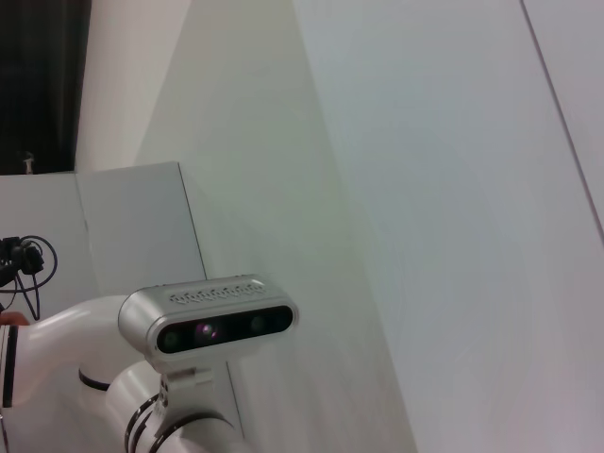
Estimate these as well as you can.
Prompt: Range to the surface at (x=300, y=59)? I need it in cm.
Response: It's 124.3 centimeters away.

